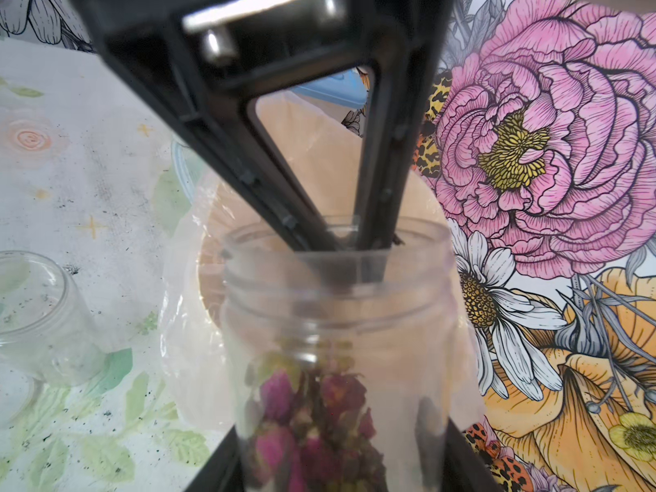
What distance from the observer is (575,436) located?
0.373 m

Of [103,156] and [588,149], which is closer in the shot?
[588,149]

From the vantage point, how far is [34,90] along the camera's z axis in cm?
41.0

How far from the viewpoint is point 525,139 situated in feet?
1.228

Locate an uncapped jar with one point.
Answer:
[337, 306]

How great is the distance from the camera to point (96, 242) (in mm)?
358

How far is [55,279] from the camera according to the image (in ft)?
0.602

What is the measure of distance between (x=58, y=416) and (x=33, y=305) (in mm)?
177

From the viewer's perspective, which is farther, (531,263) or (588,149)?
(531,263)

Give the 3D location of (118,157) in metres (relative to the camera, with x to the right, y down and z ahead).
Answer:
(-0.305, -0.120, 0.422)

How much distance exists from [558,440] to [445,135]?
477 mm

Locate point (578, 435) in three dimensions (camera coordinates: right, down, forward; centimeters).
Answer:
(36.0, 25.2, 36.9)

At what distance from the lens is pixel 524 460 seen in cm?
43.0

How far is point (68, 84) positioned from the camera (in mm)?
438

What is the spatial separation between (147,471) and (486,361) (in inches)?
19.50

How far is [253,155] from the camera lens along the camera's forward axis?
0.066 meters

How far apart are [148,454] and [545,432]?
0.543m

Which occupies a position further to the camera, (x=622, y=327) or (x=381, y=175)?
(x=622, y=327)
